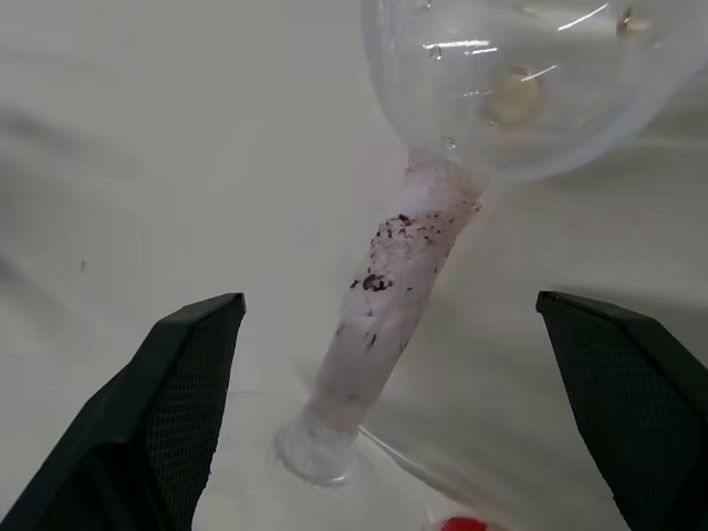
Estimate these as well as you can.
how far away is point (436,170) from the camera in this shot
Round it. Spell it out.
=> Ten centimetres.
Work out how far point (190,308) is from the camera's viewpoint. Round it. Spell it out.
=> Nine centimetres.
Camera-to-point (186,415) range? Round it. Spell it out.
=> Seven centimetres.
Along the viewing direction, how far away is point (592,365)? Round it. Spell it out.
=> Eight centimetres.
Point (341,382) or point (154,511): which one is farther away from the camera?
=> Point (341,382).
Estimate the distance from the camera to point (335,364). Round it. Spell it out.
=> Ten centimetres.
how far is point (592,365) from point (154,511) in real life
Round it. Spell it out.
=> Eight centimetres.
